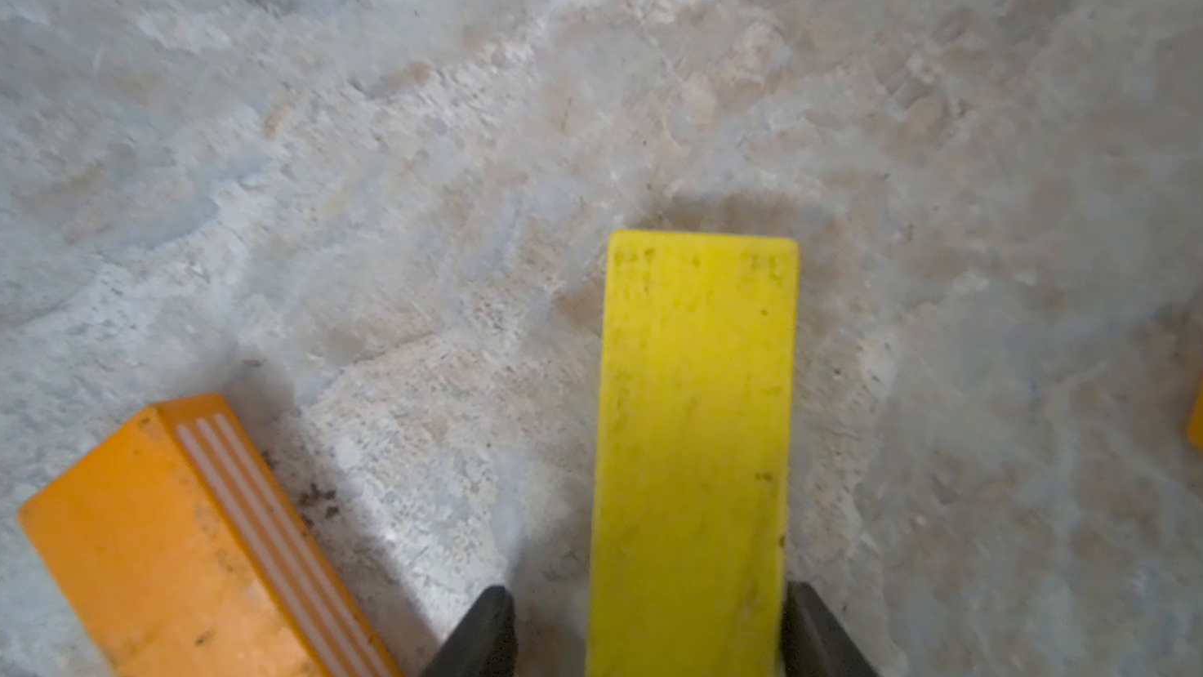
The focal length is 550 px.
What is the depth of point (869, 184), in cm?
10.3
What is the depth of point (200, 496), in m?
0.088
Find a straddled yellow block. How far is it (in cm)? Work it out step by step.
Position in the image: (708, 621)
Edges: (595, 492), (786, 502)
Apparent size = √((786 - 595)² + (502 - 492)²) = 191 px
Actual size ≈ 2.8 cm
Depth = focal length · actual size / apparent size = 550 · 2.8 / 191 = 8.1 cm
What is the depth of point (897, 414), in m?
0.101
